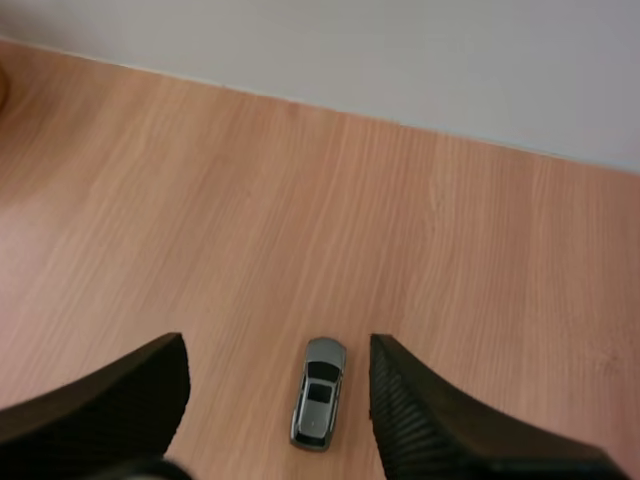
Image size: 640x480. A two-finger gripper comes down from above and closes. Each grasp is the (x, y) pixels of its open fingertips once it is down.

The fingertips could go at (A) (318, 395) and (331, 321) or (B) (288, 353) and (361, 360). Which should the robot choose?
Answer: B

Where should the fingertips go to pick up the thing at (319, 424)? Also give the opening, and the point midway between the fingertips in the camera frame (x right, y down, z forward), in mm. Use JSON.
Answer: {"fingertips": [[283, 385], [356, 399]], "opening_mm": 47, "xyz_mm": [-2, 95, 247]}

